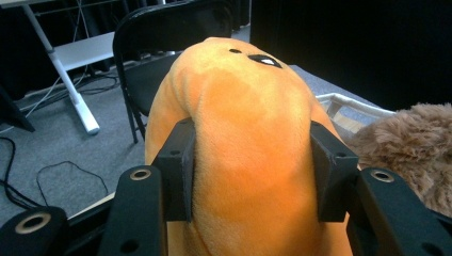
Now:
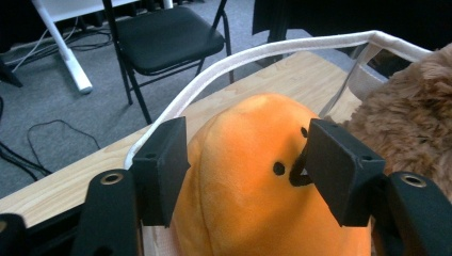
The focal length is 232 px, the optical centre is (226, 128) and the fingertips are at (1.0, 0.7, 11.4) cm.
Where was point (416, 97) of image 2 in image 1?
[375, 153]
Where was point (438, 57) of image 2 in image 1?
[386, 125]
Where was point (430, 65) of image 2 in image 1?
[380, 131]
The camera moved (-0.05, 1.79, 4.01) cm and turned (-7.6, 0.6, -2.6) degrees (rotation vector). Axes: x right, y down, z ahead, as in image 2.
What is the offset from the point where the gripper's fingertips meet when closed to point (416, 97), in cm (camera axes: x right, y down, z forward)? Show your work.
Match in image 1: (375, 153)
Lens distortion: small
Corrected for the turn = (375, 153) rotated by (7.6, -0.6, 2.6) degrees = (370, 129)
Shift in x = 370 - 416 = -46 px
Pixels from centre = 370 - 226 = 144 px
Depth = (focal length * move right - pixels from centre * move ahead) / shift = (232 * (-0.05) - 144 * 4.01) / (-46) = (-11.6 - 577.44) / (-46) = -589.04 / (-46) = 12.8 cm
Right of the camera = (x - centre x) * depth / focal length = (416 - 226) * 12.8 / 232 = 10.5 cm
Down from the camera = (y - centre y) * depth / focal length = (97 - 128) * 12.8 / 232 = -1.7 cm
From the fingertips = (right, down, depth) - fingertips = (10.5, -1.7, 12.8) - (1.0, 0.7, 11.4) = (9.5, -2.4, 1.4) cm
Would the fingertips close on that exact spot? no
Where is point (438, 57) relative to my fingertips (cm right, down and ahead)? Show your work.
Match in image 1: (386, 125)
Lens distortion: small
Corrected for the turn = (386, 125) rotated by (7.6, -0.6, 2.6) degrees = (384, 101)
Shift in x = 384 - 438 = -54 px
Pixels from centre = 384 - 226 = 158 px
Depth = (focal length * move right - pixels from centre * move ahead) / shift = (232 * (-0.05) - 158 * 4.01) / (-54) = (-11.6 - 633.58) / (-54) = -645.18 / (-54) = 11.9 cm
Right of the camera = (x - centre x) * depth / focal length = (438 - 226) * 11.9 / 232 = 10.9 cm
Down from the camera = (y - centre y) * depth / focal length = (57 - 128) * 11.9 / 232 = -3.6 cm
From the fingertips = (right, down, depth) - fingertips = (10.9, -3.6, 11.9) - (1.0, 0.7, 11.4) = (9.9, -4.3, 0.5) cm
Would the fingertips close on that exact spot? no
